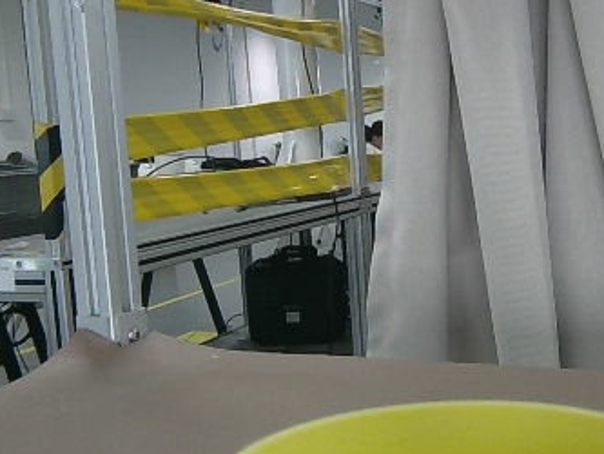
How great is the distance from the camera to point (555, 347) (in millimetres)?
934

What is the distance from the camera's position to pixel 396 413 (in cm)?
15.4

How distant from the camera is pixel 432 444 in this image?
15.3cm

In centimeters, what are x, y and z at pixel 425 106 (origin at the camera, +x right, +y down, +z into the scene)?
(14.8, -14.5, 100.3)

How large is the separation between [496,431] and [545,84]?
87.1 cm

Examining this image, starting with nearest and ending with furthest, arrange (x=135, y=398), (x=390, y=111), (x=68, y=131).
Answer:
(x=135, y=398) < (x=68, y=131) < (x=390, y=111)

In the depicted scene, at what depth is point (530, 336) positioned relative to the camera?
3.057 ft

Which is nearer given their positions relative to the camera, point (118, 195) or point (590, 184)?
point (118, 195)

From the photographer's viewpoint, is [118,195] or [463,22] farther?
[463,22]

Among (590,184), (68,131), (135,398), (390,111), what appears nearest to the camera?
(135,398)

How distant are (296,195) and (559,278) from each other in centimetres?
120.6

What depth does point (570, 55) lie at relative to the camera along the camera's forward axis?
934mm

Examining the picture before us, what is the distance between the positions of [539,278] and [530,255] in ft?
0.09

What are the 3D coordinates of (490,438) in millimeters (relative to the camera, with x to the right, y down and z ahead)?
(34, 38, 149)

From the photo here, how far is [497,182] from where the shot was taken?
3.085ft

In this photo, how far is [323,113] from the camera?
2.29 m

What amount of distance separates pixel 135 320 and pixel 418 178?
52.8 centimetres

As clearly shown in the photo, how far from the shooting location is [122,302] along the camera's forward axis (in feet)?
1.86

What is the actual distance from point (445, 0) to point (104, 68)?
53.1 centimetres

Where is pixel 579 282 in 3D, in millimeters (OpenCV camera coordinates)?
(317, 63, 938)

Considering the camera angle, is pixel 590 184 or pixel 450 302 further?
pixel 450 302

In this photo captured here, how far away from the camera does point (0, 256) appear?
4.925ft

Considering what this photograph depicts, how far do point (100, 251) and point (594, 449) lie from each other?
17.91 inches
